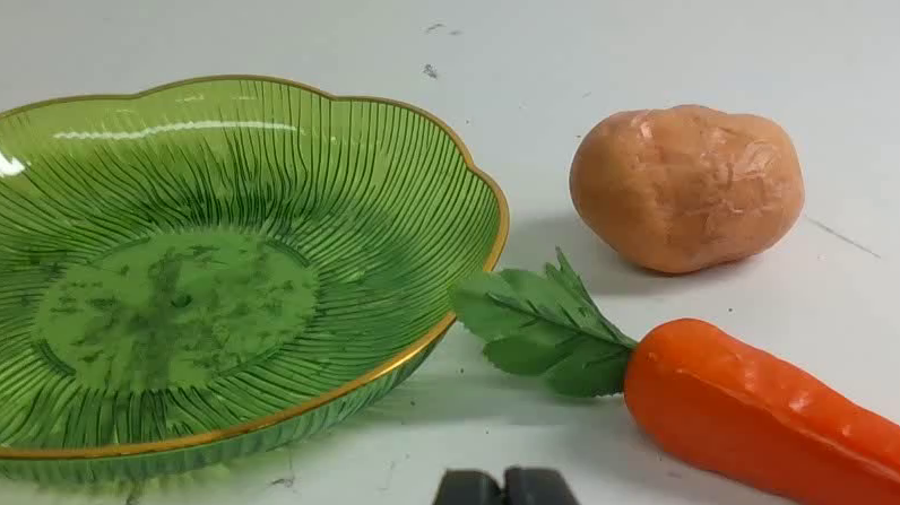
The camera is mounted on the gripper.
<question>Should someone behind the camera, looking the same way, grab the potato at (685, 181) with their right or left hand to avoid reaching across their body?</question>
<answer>right</answer>
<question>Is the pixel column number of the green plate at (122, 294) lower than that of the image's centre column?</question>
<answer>yes</answer>
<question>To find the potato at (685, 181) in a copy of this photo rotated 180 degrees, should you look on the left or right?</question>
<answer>left</answer>
